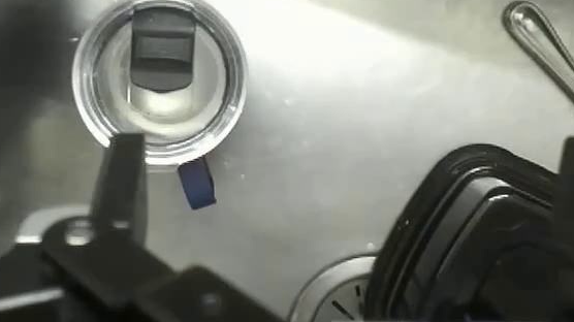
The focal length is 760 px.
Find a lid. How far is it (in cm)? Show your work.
Location: (158, 60)
Endpoints: (73, 78), (243, 78)
Size in the image = 243 - 73 = 170 px
Physical size ≈ 8.5 cm
Distance from the camera = focal length * physical size / size in the image = 760 * 8.5 / 170 = 38.0 cm
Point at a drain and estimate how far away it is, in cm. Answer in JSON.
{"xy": [327, 302], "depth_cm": 48.5}
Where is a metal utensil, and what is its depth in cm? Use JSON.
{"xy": [530, 27], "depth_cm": 47.6}
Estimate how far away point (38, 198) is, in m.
0.48
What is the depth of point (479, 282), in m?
0.43
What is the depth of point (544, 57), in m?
0.47
